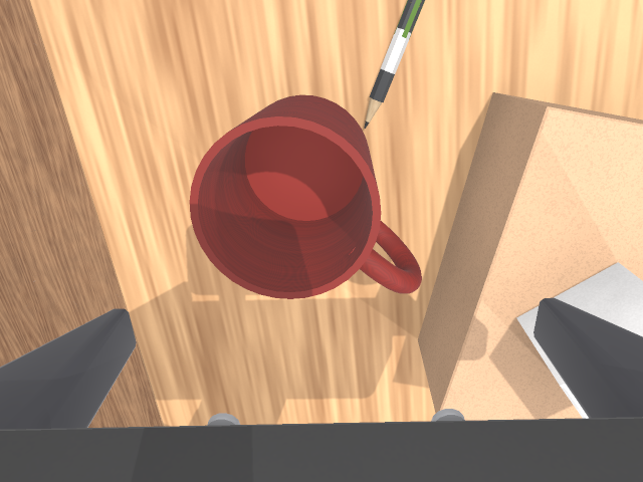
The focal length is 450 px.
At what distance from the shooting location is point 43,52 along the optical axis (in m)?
1.124

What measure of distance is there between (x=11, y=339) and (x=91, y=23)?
159.0 centimetres

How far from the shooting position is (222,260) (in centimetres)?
17.3

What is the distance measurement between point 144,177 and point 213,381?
140 millimetres

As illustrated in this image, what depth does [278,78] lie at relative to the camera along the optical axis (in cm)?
22.5

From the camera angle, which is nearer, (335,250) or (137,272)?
(335,250)

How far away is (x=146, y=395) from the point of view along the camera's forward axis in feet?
5.002

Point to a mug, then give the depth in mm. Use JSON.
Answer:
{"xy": [295, 204], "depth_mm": 246}

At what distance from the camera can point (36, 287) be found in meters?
1.386

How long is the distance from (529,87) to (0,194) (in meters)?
1.456

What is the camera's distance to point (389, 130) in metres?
0.232

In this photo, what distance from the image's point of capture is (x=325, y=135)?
5.94 inches

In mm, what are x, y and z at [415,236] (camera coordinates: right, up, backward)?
(52, 3, -253)

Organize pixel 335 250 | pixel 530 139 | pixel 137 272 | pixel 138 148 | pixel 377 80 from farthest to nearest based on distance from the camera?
1. pixel 137 272
2. pixel 138 148
3. pixel 377 80
4. pixel 335 250
5. pixel 530 139

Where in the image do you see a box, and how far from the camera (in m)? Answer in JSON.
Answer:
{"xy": [526, 249], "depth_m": 0.182}

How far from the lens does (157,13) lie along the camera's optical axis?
217mm

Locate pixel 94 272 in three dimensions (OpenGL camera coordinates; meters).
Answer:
(-0.676, -0.094, -1.355)

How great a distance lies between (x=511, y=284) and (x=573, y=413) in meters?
0.077
